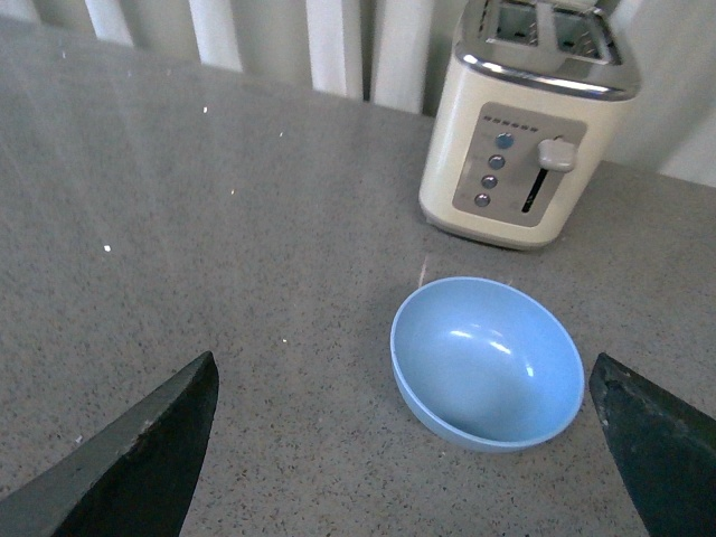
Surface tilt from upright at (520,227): 2°
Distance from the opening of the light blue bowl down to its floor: 0.053 m
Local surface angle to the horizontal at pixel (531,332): 70°
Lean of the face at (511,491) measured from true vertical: 90°
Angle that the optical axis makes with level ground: 44°
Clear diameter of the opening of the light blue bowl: 0.130 m
